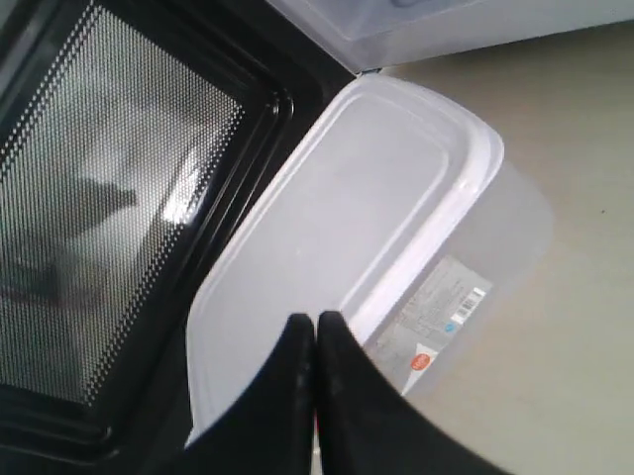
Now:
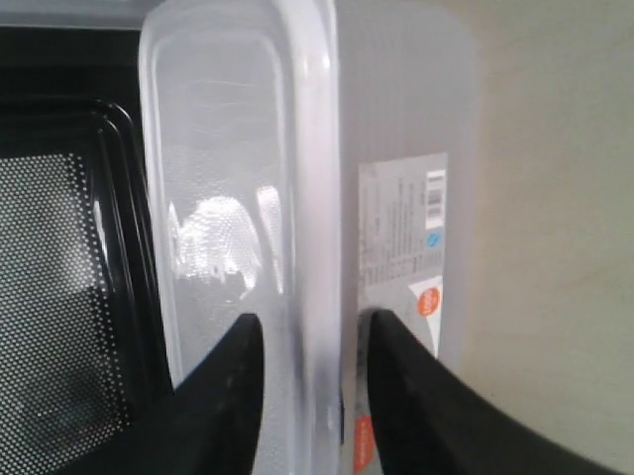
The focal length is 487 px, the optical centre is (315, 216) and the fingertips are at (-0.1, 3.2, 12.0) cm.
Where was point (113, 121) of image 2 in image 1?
[280, 106]
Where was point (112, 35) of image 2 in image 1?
[326, 57]
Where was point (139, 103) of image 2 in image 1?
[317, 116]
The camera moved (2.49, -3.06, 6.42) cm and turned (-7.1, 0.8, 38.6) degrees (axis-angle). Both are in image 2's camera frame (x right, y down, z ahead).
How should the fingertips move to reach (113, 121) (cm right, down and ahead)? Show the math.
In image 1: (280, 106)
Lens distortion: small
With the camera's turn undone = (280, 106) rotated by (7.1, -0.8, -38.6) degrees = (189, 95)
Shift in x = 189 - 113 = 76 px
Pixels from centre = 189 - 315 = -126 px
Depth = (focal length · move right - pixels from centre · move ahead) / shift = (487 · 2.49 - (-126) · 6.42) / 76 = (1212.63 - (-808.92)) / 76 = 2021.55 / 76 = 26.6 cm
Right of the camera = (x - centre x) · depth / focal length = (113 - 315) · 26.6 / 487 = -11.0 cm
Down from the camera = (y - centre y) · depth / focal length = (121 - 216) · 26.6 / 487 = -5.2 cm
Offset = (right, down, depth) - fingertips = (-11.0, -5.2, 26.6) - (-0.1, 3.2, 12.0) = (-10.9, -8.4, 14.6) cm
Between the fingers? no
